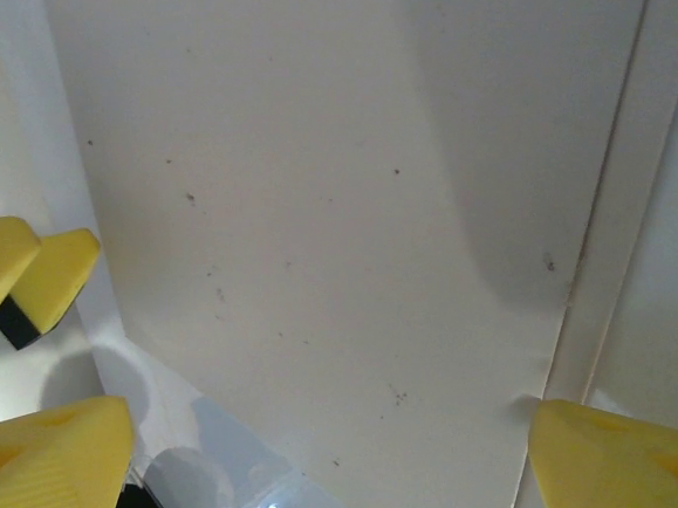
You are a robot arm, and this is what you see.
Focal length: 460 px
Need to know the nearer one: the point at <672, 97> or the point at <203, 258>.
the point at <672, 97>
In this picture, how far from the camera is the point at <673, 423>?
3.4 inches
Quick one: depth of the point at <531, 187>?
3.6 inches
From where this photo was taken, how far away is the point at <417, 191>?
4.3 inches
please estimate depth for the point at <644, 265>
3.2 inches
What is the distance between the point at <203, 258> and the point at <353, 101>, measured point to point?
4.7 inches
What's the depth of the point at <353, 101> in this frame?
4.5 inches
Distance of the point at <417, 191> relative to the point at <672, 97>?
2.0 inches
